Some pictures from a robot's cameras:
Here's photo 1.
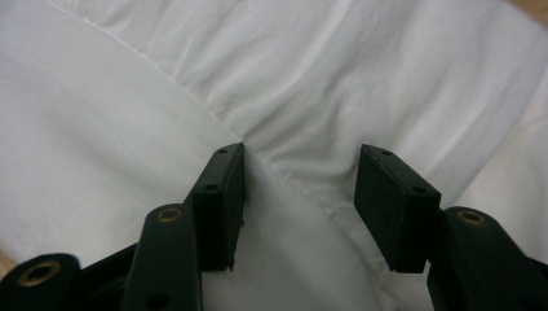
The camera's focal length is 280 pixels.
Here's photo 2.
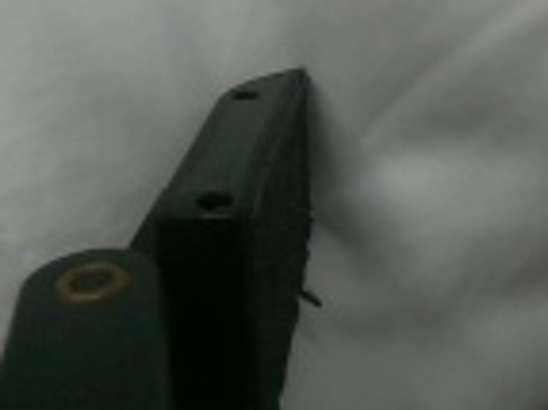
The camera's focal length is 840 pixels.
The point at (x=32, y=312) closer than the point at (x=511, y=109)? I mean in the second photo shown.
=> Yes.
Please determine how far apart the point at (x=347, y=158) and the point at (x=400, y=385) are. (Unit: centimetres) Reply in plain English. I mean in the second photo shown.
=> roughly 3.7 centimeters
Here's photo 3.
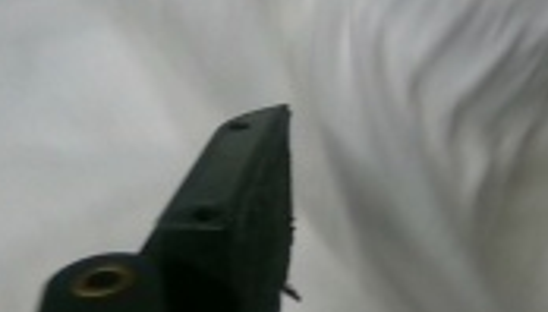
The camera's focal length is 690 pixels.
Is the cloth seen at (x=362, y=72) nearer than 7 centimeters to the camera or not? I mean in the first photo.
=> No.
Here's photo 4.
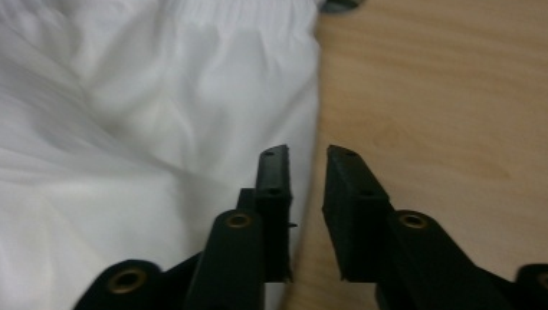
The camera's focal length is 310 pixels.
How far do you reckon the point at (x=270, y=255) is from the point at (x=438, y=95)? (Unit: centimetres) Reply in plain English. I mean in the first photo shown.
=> Approximately 11.0 centimeters.
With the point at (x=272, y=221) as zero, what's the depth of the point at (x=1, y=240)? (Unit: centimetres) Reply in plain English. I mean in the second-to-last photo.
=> About 11.6 centimeters further away.
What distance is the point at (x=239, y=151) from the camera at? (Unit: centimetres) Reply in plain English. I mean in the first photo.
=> 11.6 centimeters or so.
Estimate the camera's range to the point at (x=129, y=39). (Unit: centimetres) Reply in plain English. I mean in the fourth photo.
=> Somewhere near 21.9 centimeters.
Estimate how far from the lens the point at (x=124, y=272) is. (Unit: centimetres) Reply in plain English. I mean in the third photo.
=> Maybe 7.3 centimeters.
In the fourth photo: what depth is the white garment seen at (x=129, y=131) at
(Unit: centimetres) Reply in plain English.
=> I'd say 17.8 centimeters.
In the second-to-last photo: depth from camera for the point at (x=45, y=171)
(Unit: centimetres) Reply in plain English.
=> It's 22.4 centimeters away.
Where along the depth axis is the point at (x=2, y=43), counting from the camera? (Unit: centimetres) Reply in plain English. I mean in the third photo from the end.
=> Maybe 15.6 centimeters.
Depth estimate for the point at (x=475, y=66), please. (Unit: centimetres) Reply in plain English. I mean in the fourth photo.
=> Roughly 19.3 centimeters from the viewpoint.
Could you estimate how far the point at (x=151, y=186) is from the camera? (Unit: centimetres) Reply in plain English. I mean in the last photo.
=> Somewhere near 14.5 centimeters.
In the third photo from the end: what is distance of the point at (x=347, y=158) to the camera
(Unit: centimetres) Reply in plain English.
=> 13.9 centimeters from the camera.
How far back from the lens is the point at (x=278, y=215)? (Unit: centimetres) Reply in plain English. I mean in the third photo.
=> Estimated at 9.9 centimeters.
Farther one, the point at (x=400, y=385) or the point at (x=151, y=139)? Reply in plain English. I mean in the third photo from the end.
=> That's the point at (x=151, y=139).
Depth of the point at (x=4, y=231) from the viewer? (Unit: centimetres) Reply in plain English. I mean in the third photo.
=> Depth: 21.4 centimeters.
